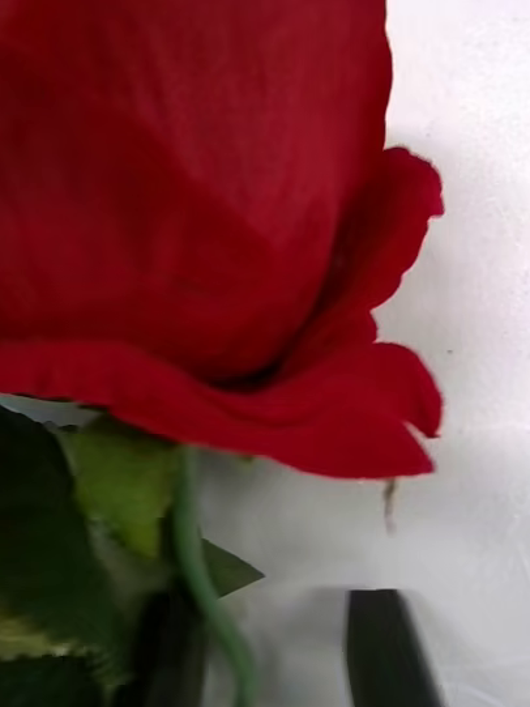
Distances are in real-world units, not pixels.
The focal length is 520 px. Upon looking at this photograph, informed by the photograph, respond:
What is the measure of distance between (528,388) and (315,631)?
6.5 cm

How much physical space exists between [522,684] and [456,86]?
0.12 metres

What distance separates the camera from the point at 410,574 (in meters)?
0.10

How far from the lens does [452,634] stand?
10.2 centimetres

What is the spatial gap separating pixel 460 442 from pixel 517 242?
42mm

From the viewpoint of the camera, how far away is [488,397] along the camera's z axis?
0.10 m

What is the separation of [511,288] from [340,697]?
0.09 meters

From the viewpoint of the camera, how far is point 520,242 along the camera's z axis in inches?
4.02

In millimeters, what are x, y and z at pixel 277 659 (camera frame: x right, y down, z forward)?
(3, 63, 105)

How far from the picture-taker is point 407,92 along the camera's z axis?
0.10 metres

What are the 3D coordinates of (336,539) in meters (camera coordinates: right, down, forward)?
(0.014, 0.038, 0.104)

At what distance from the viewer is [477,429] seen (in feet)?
0.34

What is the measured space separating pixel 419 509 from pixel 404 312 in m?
0.04

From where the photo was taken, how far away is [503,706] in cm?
10.0

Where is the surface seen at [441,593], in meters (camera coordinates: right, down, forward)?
(0.035, 0.048, 0.102)

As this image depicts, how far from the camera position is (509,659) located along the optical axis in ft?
0.33

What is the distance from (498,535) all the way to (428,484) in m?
0.02

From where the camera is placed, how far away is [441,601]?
102 millimetres
